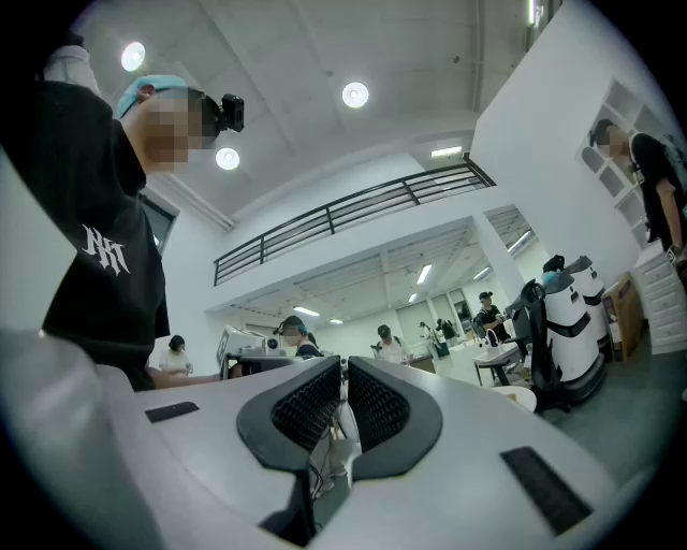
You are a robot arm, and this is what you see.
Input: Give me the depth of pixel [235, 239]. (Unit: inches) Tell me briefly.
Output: The distance from the camera to pixel [235, 239] is 149.0 in.
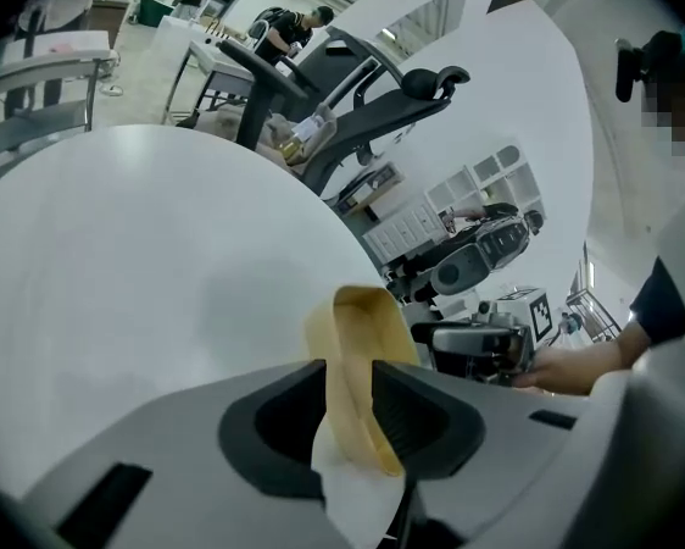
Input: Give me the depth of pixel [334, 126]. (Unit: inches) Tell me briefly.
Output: The distance from the camera to pixel [334, 126] is 22.3 in.
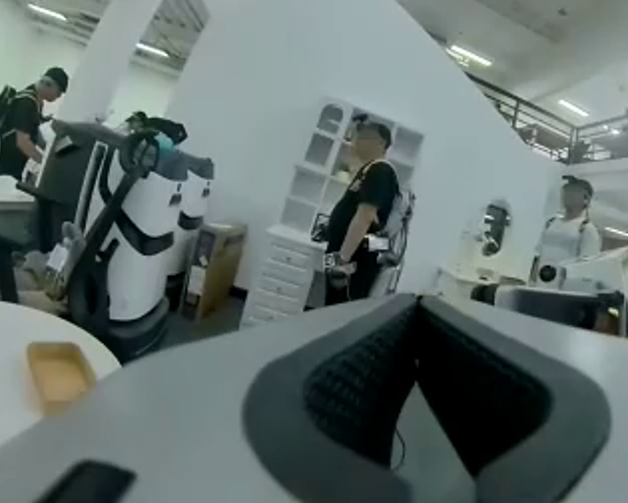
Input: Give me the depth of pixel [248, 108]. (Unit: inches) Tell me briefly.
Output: The distance from the camera to pixel [248, 108] is 98.1 in.
